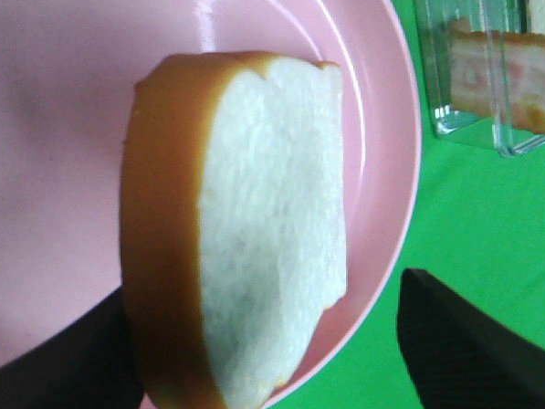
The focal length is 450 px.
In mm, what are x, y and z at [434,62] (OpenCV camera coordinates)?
(89, -78, 246)

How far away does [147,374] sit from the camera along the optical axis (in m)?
0.089

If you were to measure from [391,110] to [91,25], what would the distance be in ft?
0.433

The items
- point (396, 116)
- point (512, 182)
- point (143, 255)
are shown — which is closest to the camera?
point (143, 255)

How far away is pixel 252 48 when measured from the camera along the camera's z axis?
0.188 m

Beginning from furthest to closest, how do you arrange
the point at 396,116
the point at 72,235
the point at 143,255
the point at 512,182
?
the point at 512,182, the point at 396,116, the point at 72,235, the point at 143,255

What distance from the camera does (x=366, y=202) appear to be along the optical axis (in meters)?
0.224

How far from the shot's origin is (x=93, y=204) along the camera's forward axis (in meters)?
0.169

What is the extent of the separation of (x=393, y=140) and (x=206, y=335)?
0.158 m

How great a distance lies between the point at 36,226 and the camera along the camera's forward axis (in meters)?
0.159

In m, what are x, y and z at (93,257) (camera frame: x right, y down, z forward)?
(-0.067, 0.020, 0.172)

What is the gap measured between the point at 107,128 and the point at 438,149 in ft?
0.622

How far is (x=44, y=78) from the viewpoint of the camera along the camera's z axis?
0.152 metres

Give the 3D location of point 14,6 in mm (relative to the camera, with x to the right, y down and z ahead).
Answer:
(-82, -63, 142)

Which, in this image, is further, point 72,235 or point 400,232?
point 400,232

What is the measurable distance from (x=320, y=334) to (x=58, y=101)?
0.147 metres

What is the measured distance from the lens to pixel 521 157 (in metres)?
0.312

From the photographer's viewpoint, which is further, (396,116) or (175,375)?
(396,116)

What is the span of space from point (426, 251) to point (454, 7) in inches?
5.46

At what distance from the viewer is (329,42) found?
198 millimetres

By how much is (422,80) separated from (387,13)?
0.073 metres

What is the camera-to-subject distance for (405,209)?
21.9 cm

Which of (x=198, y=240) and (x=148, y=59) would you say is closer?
(x=198, y=240)
